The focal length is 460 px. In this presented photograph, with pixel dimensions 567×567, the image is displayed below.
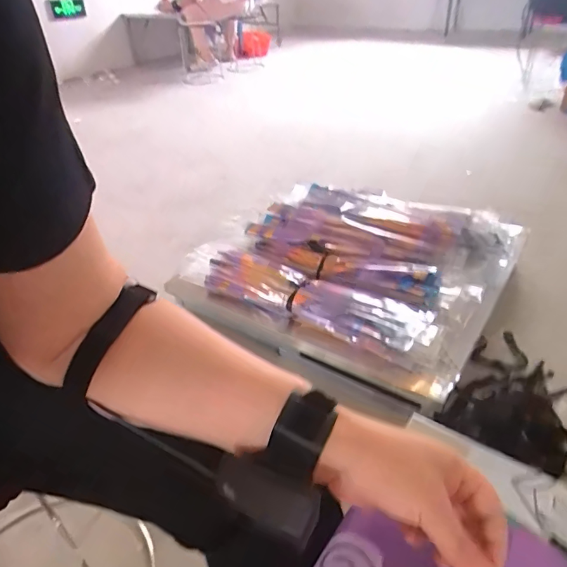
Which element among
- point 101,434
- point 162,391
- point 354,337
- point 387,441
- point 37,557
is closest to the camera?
point 387,441

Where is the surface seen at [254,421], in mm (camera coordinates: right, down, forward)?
(-20, 95, 317)

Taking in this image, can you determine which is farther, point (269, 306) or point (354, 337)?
point (269, 306)

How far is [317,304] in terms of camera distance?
105.4cm

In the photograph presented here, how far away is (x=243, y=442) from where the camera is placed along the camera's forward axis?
31.8 centimetres

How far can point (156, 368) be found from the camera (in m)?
0.329

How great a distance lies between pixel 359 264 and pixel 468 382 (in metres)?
0.372

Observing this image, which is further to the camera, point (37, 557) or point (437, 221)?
point (437, 221)

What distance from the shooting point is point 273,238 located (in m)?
1.258

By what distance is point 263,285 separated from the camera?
1.122 meters

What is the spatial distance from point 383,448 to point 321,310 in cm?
74.4

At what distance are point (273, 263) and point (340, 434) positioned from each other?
0.898m

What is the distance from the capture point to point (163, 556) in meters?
0.764

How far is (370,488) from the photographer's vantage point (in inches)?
11.67

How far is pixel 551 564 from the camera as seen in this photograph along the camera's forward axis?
33.2 cm

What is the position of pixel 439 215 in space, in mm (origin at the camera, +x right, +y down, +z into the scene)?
(415, -181, 1222)

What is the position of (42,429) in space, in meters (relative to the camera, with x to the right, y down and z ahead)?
(-0.242, 0.146, 0.461)

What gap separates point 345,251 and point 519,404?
0.529 metres

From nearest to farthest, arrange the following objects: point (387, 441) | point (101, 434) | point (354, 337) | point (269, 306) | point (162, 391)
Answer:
point (387, 441), point (162, 391), point (101, 434), point (354, 337), point (269, 306)

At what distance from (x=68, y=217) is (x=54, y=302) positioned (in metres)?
0.058

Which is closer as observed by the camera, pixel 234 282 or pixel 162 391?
pixel 162 391

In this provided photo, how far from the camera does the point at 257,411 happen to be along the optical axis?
0.317 m

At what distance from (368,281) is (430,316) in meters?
0.184
